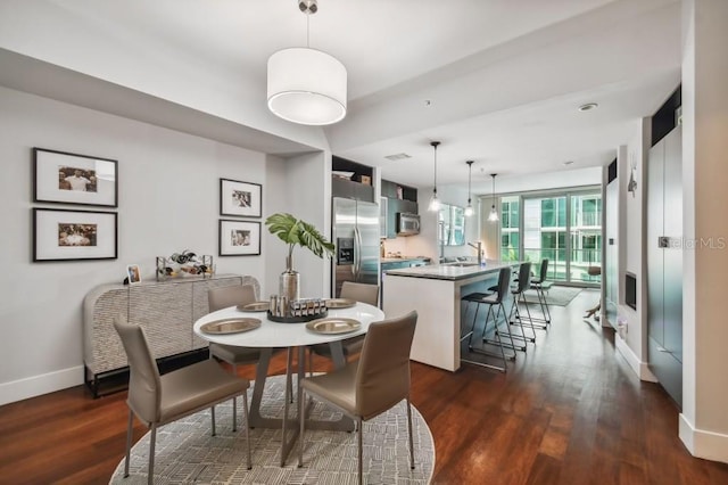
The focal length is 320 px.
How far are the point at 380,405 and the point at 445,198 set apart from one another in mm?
6329

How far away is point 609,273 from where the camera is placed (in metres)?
4.54

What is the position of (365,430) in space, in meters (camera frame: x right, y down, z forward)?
(0.01, 1.26, 2.15)

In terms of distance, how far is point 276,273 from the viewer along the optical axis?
4406 mm

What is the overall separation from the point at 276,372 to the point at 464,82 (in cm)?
327

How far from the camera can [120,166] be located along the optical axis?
3.06 m

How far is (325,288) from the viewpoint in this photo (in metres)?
4.22

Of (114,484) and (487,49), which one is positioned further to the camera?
(487,49)

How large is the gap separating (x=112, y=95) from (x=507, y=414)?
3906mm

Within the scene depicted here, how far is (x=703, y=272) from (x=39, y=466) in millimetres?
3970

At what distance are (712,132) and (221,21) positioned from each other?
3194mm

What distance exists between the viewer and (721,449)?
186 centimetres

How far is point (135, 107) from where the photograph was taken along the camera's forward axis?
2.81m

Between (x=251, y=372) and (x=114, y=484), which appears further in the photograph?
(x=251, y=372)

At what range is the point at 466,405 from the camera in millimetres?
2479

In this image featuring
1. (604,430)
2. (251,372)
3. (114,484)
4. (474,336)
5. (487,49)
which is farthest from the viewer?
(474,336)

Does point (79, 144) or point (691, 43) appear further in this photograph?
point (79, 144)

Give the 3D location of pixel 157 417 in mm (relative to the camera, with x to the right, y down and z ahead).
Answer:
(-974, 824, 1523)

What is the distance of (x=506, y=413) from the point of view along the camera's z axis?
2.37m

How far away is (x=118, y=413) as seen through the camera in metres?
2.37

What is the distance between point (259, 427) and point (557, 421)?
6.76 feet

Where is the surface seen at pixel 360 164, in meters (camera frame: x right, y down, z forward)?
(-0.06, -1.20, 4.96)

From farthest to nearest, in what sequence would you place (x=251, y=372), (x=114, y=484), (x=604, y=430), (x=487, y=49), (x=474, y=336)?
(x=474, y=336) > (x=251, y=372) > (x=487, y=49) > (x=604, y=430) > (x=114, y=484)
